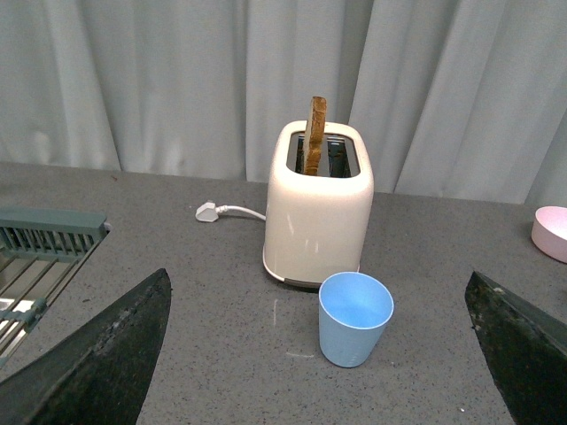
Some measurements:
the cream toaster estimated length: 24.2 cm
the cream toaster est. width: 12.4 cm
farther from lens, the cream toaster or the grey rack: the grey rack
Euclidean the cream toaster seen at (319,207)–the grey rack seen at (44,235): 48.6 cm
